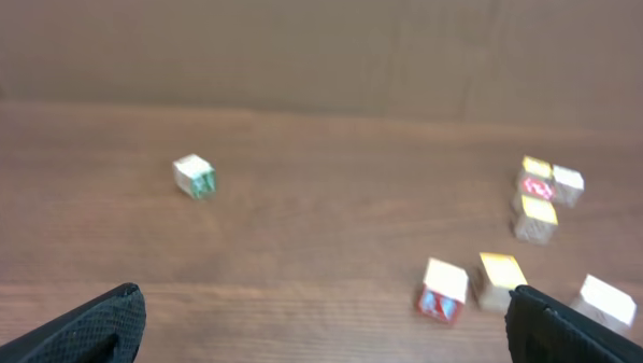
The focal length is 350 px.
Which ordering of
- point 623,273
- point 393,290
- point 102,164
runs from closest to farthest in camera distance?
point 393,290 → point 623,273 → point 102,164

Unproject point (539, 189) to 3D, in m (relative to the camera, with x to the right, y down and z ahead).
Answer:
(0.246, 0.009, 0.393)

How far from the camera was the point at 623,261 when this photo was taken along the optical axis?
1.143 ft

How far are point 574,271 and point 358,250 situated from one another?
207 millimetres

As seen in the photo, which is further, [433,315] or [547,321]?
[433,315]

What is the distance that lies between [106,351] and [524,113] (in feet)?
2.347

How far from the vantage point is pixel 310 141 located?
0.517 metres

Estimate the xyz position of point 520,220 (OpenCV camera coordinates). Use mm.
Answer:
(210, 41, 366)

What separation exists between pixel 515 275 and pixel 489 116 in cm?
42.9

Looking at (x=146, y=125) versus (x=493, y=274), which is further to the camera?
(x=146, y=125)

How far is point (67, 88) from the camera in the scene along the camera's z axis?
0.585m

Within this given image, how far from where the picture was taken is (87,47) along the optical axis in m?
0.551

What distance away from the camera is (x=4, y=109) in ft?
1.754

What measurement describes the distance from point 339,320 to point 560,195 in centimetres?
32.9

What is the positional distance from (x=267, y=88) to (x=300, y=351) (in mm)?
449

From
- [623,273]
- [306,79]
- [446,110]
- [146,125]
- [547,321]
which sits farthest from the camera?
[446,110]

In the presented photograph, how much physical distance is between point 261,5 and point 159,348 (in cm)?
47.4

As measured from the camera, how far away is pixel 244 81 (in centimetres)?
58.4

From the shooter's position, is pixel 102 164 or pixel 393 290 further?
pixel 102 164

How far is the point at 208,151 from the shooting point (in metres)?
0.472

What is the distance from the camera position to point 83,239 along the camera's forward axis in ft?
1.054

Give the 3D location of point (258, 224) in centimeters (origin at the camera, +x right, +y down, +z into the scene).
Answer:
(-6.4, 4.4, 35.7)

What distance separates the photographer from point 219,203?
381 mm
